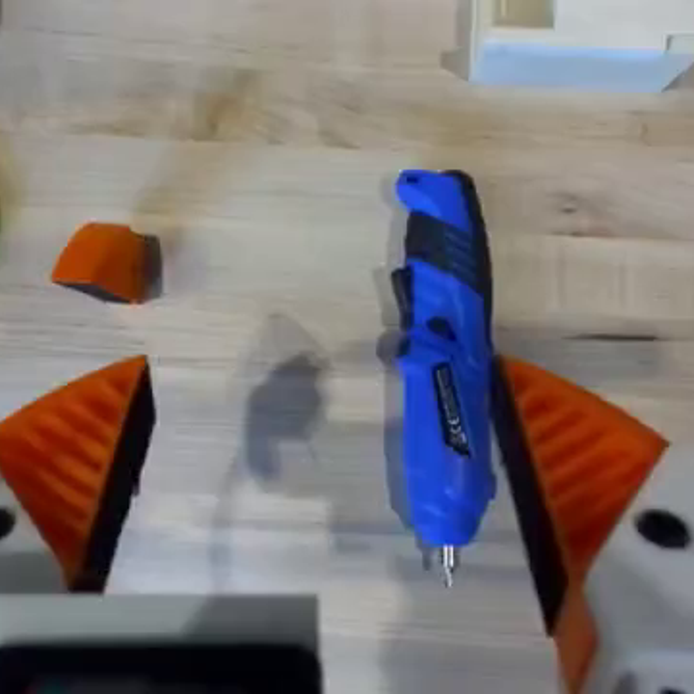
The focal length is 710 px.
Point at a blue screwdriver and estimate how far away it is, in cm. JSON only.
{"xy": [442, 280], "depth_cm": 37.8}
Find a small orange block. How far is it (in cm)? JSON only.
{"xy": [103, 266], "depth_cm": 34.7}
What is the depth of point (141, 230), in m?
0.42
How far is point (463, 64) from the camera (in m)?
0.42
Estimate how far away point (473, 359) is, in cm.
37.3
